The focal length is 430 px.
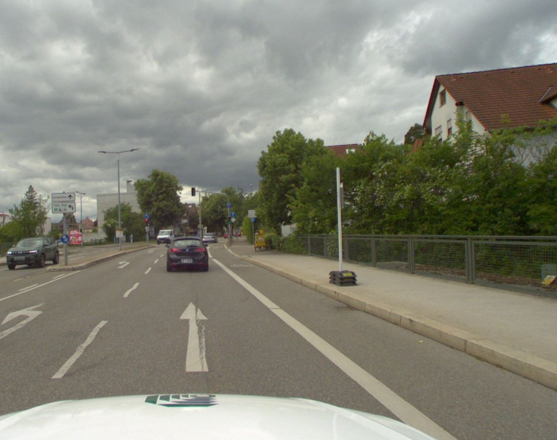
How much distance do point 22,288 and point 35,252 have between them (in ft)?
31.8

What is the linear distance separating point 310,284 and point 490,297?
4.44 meters

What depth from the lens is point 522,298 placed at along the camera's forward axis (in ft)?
30.0

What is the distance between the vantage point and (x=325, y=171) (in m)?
23.4

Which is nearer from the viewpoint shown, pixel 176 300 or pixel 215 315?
pixel 215 315

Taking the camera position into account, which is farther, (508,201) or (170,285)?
(508,201)

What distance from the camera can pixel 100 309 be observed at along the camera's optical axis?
8279 mm

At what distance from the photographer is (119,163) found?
1337 inches

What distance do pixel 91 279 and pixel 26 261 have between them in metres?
8.77

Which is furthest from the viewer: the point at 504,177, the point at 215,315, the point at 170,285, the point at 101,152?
the point at 101,152

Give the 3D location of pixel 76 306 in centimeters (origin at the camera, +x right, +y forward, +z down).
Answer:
(-443, 873, 188)

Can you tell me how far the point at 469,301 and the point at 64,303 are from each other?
8.09 m

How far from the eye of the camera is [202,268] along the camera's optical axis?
17041mm

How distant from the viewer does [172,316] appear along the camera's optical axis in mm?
7868

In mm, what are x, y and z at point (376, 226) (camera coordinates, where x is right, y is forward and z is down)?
(4338, 22283, 320)

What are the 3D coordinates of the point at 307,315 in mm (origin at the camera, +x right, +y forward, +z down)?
(458, 8519, 1781)

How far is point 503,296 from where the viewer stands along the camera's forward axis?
937cm

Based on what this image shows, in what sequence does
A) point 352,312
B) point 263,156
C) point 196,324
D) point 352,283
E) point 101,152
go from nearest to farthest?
point 196,324 < point 352,312 < point 352,283 < point 263,156 < point 101,152

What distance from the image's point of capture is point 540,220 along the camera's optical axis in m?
19.1

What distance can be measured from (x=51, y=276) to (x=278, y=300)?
992 cm

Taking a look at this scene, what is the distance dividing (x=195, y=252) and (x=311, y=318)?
30.4 ft

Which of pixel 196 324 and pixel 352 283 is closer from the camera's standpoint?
pixel 196 324

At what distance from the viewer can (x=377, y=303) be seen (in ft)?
29.0
